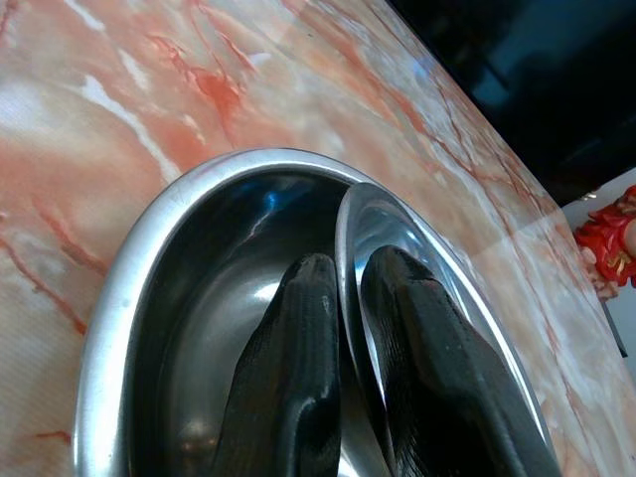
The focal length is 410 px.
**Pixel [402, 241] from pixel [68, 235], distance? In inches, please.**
4.8 inches

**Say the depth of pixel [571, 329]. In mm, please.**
421 millimetres

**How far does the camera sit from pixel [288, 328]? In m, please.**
0.066 metres

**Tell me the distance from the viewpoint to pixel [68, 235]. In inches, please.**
4.8 inches

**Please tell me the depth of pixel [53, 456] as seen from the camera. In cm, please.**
9.1 centimetres

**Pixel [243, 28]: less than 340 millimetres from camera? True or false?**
True

